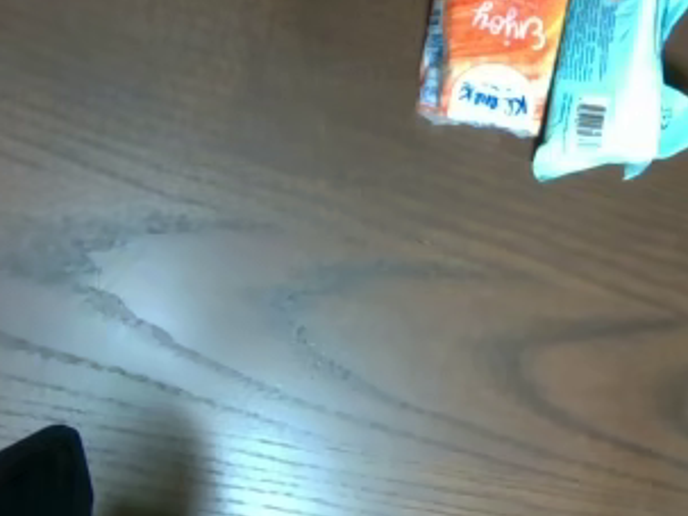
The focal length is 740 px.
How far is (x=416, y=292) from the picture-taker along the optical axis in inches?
13.58

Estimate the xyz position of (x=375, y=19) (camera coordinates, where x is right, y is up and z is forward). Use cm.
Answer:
(1.4, 10.4, 31.5)

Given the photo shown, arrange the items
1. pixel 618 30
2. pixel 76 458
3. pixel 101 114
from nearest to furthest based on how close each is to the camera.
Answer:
pixel 76 458 → pixel 618 30 → pixel 101 114

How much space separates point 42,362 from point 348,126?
0.543 ft

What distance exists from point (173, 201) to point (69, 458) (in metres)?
0.235

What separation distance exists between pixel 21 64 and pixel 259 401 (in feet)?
0.571

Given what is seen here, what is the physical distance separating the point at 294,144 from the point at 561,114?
0.117m

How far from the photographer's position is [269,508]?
1.190 ft

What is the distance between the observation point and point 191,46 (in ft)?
1.022

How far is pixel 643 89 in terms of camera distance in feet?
0.954

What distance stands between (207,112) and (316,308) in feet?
0.323

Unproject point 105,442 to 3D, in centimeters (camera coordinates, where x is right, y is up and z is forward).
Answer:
(-10.4, -8.1, 34.8)

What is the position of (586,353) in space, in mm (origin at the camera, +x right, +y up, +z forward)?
(122, -48, 361)

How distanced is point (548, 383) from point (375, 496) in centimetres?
10.1

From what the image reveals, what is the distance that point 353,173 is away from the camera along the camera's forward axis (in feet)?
1.081

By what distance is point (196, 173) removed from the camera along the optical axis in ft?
1.062

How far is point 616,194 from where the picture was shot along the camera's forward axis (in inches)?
13.51

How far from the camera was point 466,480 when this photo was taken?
370 millimetres

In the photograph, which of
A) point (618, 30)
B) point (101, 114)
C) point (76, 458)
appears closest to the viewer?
point (76, 458)

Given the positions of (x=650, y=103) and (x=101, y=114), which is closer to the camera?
(x=650, y=103)

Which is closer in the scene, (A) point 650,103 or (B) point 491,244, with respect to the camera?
(A) point 650,103

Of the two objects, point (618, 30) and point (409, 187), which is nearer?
point (618, 30)

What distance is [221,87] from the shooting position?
1.039 ft
